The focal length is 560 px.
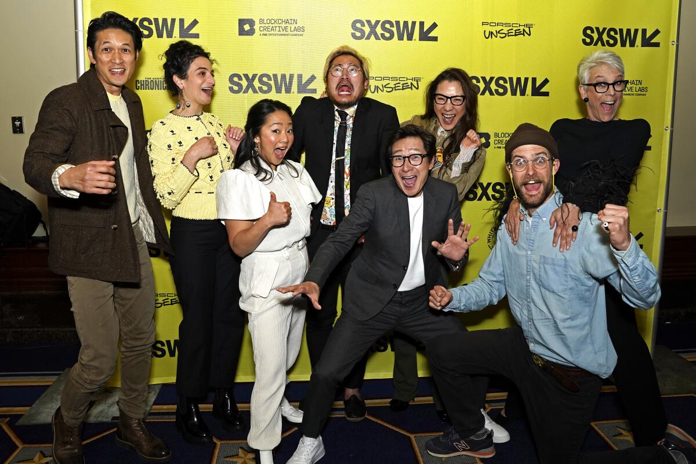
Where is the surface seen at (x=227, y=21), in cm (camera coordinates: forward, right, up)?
(328, -70, 122)

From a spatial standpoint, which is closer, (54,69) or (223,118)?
(223,118)

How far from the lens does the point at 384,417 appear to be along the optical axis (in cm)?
312

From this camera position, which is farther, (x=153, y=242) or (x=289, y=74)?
(x=289, y=74)

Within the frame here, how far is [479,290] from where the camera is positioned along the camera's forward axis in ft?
8.42

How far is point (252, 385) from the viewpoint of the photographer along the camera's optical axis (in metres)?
3.57

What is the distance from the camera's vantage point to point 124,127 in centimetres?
252

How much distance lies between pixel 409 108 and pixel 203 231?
5.01 feet

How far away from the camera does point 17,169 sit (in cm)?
453

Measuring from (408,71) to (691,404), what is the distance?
254 centimetres

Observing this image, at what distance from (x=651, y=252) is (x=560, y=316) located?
1.83m

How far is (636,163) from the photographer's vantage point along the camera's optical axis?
2.76 metres

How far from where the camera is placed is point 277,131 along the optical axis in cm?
249

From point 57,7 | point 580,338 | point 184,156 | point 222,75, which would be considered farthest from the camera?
point 57,7

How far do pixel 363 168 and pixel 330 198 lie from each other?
237 mm

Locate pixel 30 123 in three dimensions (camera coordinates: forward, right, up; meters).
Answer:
(4.49, -2.53, 0.87)

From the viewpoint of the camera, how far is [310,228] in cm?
265

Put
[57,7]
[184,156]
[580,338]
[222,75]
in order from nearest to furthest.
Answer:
1. [580,338]
2. [184,156]
3. [222,75]
4. [57,7]

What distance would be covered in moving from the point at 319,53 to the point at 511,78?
3.96 ft

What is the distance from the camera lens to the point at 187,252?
2.72 m

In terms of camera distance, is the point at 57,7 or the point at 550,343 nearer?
the point at 550,343

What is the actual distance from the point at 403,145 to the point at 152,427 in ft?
6.53

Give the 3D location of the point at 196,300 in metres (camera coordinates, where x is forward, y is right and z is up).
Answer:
(2.75, -0.74, -0.34)
